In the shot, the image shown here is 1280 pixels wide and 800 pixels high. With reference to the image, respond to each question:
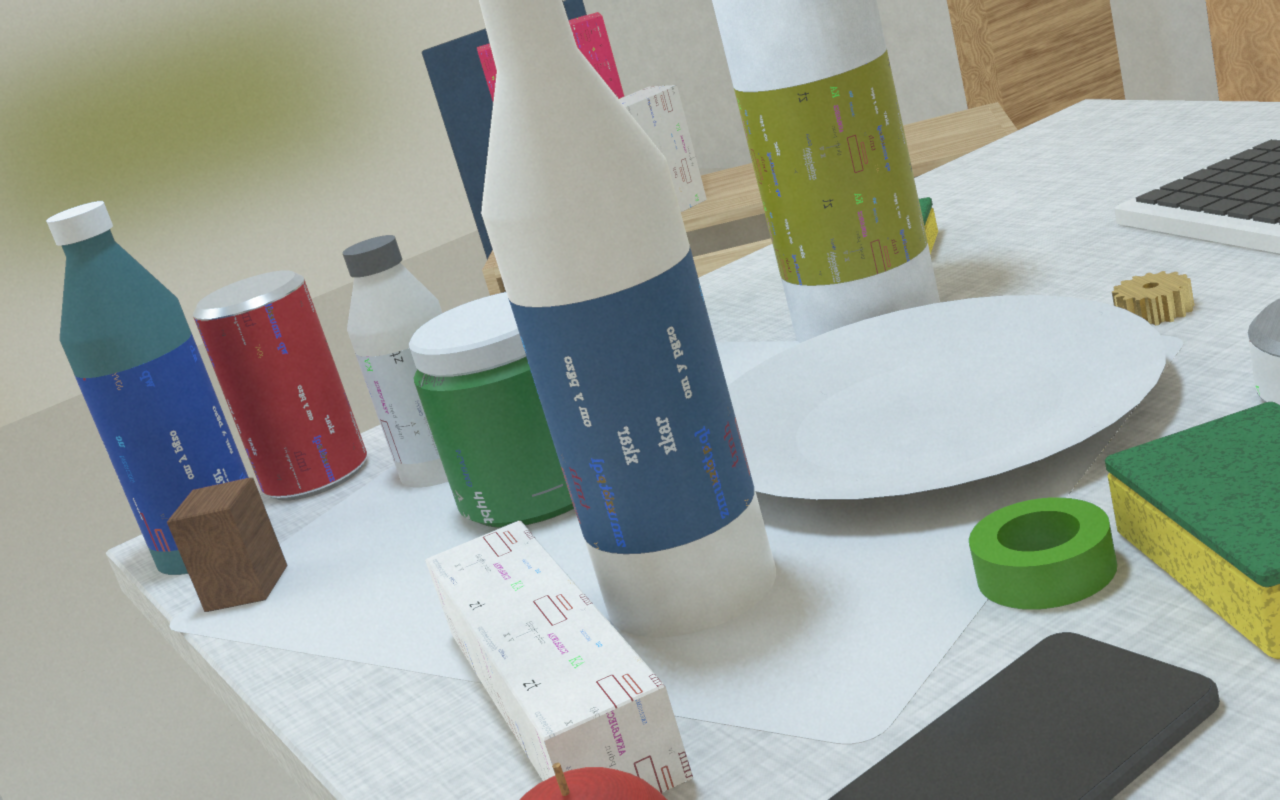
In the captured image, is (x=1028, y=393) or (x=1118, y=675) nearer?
(x=1118, y=675)

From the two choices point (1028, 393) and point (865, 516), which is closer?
point (865, 516)

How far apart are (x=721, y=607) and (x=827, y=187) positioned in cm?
30.5

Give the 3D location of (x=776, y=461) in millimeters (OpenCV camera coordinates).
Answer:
(66, 30, 760)

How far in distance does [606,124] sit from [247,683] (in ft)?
1.025

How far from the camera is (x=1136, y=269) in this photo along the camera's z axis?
895mm

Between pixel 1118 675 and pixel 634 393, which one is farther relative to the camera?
pixel 634 393

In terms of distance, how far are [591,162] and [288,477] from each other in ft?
1.291

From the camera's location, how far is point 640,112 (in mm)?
2191

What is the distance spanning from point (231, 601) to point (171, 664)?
2316 millimetres

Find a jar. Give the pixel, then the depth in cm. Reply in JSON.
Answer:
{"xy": [488, 416], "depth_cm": 76.5}

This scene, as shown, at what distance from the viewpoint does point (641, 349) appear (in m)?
0.605

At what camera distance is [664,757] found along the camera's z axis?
0.546 m

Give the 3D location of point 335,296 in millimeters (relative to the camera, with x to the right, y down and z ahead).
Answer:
(-1027, -349, 5280)

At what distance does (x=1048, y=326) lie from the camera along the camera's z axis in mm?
818

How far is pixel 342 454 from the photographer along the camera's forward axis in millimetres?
913

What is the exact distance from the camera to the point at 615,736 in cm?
53.7

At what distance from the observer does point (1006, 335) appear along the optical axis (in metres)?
0.829
